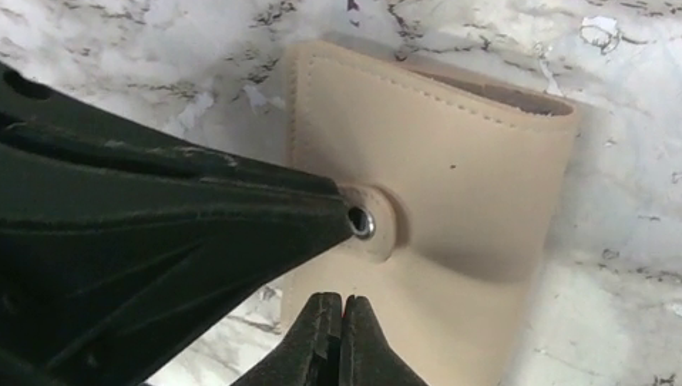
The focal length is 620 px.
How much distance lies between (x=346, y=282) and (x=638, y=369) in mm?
87

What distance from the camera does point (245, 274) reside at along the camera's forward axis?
15.9 centimetres

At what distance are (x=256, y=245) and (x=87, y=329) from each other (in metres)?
0.043

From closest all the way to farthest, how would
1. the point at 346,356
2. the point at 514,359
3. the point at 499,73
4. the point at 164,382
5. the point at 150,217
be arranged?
the point at 346,356 < the point at 150,217 < the point at 499,73 < the point at 514,359 < the point at 164,382

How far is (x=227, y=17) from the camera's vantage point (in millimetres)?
184

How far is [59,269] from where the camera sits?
13.3 centimetres

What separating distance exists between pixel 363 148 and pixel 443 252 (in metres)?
0.035

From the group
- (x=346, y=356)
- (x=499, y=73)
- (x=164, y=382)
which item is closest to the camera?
(x=346, y=356)

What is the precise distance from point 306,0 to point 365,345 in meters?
0.100

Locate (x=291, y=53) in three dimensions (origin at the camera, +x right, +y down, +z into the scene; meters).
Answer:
(-0.014, -0.039, 0.178)

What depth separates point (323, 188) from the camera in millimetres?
162

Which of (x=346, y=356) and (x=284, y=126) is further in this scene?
(x=284, y=126)

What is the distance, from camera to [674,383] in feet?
0.534

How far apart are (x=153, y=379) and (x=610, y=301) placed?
0.235 m

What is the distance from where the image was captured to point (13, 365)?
128 mm

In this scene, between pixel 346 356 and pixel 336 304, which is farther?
pixel 336 304

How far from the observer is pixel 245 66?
0.620 ft

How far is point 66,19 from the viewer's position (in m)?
0.219

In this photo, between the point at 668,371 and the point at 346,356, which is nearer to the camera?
the point at 346,356

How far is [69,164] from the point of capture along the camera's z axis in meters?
0.125

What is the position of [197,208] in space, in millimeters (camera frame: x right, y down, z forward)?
(-31, 4, 135)

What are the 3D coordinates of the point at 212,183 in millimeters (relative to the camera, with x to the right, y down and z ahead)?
(-29, -2, 143)

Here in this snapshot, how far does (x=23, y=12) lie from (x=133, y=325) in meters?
0.138
